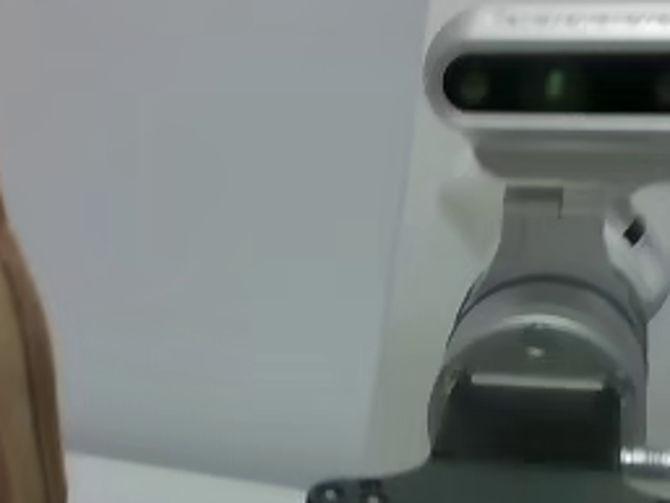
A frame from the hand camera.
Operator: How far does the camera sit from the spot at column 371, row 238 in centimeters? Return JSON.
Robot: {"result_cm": 88.6}
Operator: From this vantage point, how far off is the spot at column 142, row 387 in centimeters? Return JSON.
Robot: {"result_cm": 90.6}
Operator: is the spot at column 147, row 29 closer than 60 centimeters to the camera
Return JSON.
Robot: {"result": false}
